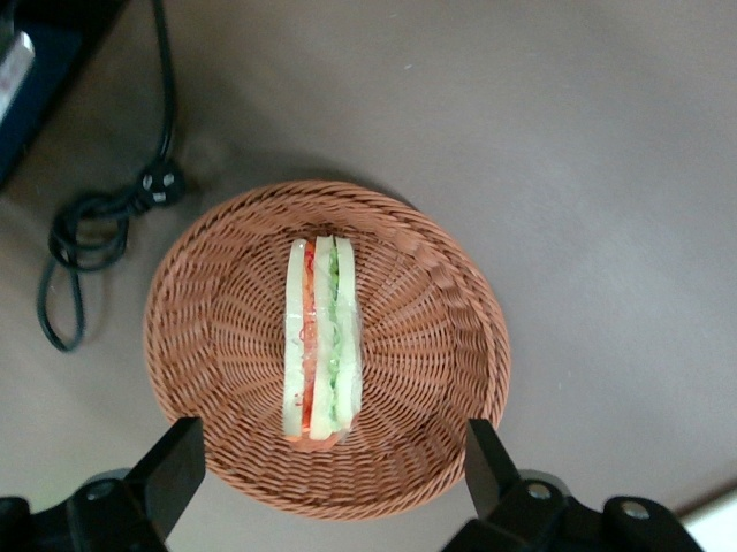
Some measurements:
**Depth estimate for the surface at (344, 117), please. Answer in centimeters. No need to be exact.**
Looks like 35cm.

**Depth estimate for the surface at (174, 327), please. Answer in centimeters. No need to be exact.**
Looks like 38cm.

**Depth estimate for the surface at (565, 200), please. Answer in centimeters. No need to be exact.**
Looks like 35cm.

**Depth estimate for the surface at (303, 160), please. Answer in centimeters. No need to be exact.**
Looks like 36cm.

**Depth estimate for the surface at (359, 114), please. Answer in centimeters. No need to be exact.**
Looks like 35cm.

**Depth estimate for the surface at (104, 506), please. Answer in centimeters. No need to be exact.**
Looks like 10cm.

